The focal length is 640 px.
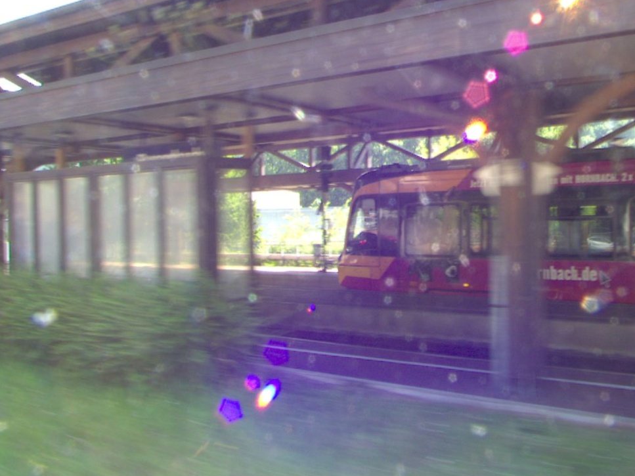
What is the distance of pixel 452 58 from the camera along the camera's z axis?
497 cm

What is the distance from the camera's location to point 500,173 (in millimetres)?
6520

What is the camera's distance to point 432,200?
1553cm

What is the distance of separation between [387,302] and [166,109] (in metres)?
7.57

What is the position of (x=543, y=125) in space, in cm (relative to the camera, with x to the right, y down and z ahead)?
(233, -111, 645)

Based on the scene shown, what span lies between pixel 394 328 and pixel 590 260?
14.5 feet

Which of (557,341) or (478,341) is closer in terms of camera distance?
(557,341)

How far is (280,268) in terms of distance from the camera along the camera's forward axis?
23.9 meters

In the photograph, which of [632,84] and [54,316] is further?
[54,316]

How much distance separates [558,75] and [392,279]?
10.7 metres

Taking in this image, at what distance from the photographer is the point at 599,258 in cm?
1317

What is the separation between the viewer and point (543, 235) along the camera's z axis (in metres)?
6.44

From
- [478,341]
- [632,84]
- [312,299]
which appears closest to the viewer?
[632,84]

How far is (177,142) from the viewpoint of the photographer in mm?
11193

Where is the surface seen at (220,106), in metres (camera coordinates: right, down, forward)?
(-1.09, -1.46, 7.51)

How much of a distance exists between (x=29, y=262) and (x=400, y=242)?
10.0 metres

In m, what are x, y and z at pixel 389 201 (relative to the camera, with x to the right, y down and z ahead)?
(1.83, -0.90, 16.24)

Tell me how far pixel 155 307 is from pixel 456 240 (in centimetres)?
1062

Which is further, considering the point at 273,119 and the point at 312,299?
the point at 312,299

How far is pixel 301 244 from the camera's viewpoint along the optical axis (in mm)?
27909

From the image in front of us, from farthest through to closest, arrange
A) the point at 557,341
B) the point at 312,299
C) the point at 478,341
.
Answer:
1. the point at 312,299
2. the point at 478,341
3. the point at 557,341

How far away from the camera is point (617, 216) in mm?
12920

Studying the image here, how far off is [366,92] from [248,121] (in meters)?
3.03
